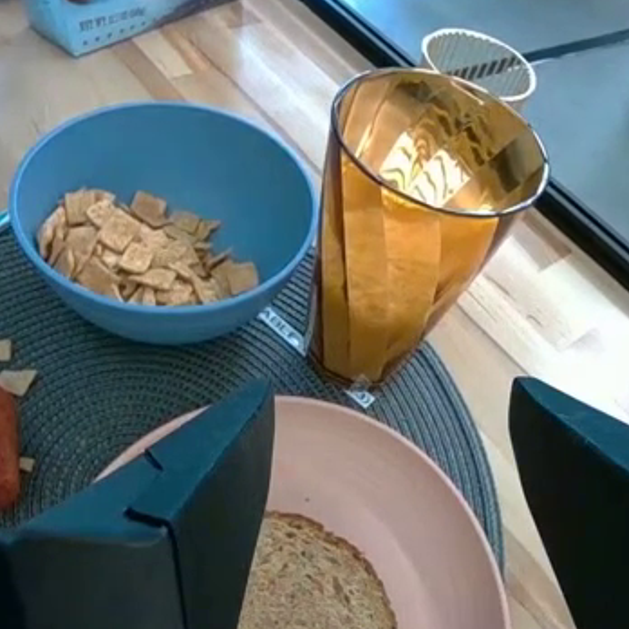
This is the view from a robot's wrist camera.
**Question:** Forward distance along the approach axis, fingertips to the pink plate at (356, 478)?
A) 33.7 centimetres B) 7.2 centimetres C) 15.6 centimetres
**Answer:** C) 15.6 centimetres

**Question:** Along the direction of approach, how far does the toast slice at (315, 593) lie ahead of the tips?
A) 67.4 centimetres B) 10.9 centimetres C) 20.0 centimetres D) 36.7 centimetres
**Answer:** B) 10.9 centimetres

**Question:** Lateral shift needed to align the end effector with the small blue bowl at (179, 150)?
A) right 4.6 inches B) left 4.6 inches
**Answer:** B) left 4.6 inches

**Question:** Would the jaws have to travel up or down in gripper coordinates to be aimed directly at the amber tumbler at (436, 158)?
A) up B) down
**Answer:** A) up

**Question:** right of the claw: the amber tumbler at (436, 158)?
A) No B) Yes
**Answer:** B) Yes

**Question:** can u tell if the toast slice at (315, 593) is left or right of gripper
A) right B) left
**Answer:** B) left

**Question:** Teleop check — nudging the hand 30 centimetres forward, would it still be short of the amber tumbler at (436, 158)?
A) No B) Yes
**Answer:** A) No

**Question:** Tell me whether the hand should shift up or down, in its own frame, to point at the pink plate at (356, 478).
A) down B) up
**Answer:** A) down

